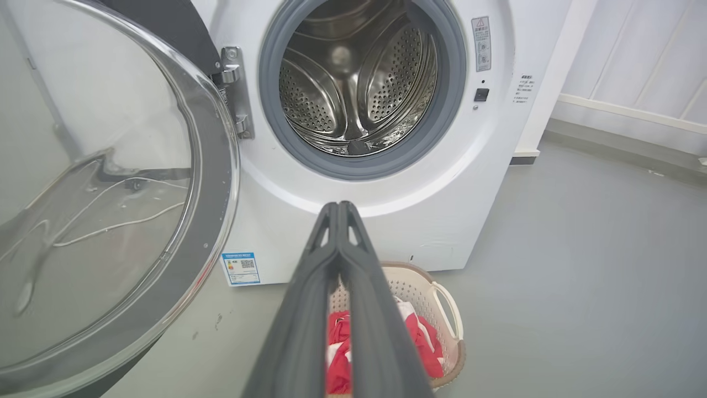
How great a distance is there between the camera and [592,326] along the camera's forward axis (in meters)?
0.624

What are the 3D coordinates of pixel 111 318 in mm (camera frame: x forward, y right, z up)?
(261, -241, -127)

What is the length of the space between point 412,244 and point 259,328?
1.302 ft

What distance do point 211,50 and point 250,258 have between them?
0.428 metres

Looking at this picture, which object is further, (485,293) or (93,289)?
(485,293)

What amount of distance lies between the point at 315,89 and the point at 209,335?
67.9 centimetres

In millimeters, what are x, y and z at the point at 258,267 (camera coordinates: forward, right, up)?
(624, -214, -174)

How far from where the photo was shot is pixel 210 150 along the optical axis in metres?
0.322

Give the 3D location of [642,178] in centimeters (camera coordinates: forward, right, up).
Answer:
(121.8, 138.8, 6.3)

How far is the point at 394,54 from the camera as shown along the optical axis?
745 millimetres

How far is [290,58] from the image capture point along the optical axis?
2.400ft

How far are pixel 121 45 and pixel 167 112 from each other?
0.071 m

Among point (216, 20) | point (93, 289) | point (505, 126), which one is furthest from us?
point (505, 126)

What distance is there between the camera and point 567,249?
0.842 m

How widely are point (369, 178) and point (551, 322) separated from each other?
571mm

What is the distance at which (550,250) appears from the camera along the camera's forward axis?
832 mm

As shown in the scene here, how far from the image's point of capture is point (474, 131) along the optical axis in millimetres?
511

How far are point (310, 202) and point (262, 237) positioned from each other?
0.129 m

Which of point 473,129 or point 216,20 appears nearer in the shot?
point 216,20

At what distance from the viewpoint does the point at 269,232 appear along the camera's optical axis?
567mm

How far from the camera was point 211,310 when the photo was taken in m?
0.633

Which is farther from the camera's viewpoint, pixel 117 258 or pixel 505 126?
pixel 505 126

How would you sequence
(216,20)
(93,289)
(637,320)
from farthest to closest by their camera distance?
(637,320) → (216,20) → (93,289)
